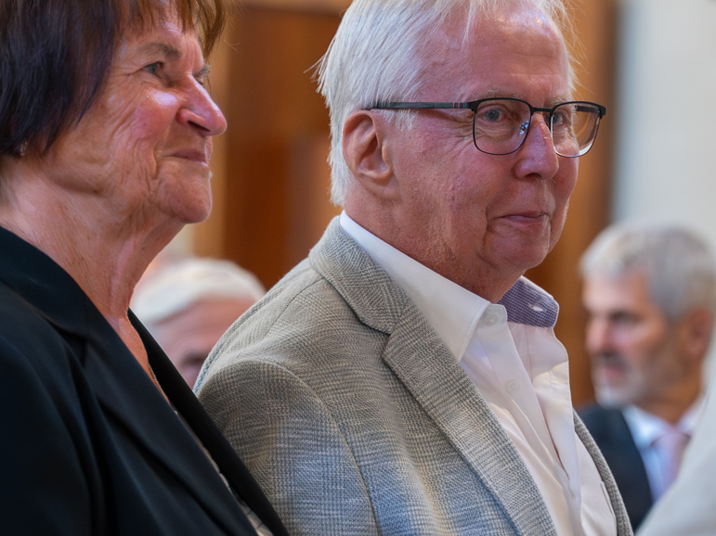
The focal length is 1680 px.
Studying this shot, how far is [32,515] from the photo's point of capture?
1.55 m

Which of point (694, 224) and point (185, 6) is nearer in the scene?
point (185, 6)

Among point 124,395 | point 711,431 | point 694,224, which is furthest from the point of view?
point 694,224

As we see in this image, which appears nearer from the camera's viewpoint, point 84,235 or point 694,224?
point 84,235

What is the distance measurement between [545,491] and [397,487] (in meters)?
0.25

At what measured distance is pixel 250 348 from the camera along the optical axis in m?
2.06

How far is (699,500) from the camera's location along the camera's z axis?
136cm

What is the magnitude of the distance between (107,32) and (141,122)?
4.1 inches

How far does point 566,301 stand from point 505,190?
5746mm

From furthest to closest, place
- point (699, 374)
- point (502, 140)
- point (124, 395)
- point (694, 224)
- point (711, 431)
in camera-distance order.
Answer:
point (694, 224)
point (699, 374)
point (502, 140)
point (124, 395)
point (711, 431)

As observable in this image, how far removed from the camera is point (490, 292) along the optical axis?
2159mm

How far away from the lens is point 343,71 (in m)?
2.19

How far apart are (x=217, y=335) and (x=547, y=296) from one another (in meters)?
1.36

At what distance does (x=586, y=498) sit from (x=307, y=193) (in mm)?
6577

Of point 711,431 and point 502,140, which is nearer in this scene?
point 711,431

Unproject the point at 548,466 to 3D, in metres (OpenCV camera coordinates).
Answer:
(0.24, 0.25, 2.10)

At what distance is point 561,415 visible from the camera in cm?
219

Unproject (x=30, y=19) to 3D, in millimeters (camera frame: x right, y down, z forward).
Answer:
(-351, -267, 1811)

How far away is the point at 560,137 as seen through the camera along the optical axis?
86.1 inches

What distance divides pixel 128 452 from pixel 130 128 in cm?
36

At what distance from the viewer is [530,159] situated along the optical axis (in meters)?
2.12

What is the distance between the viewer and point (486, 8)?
212cm

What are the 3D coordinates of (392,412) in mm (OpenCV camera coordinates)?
(41, 168, 1978)
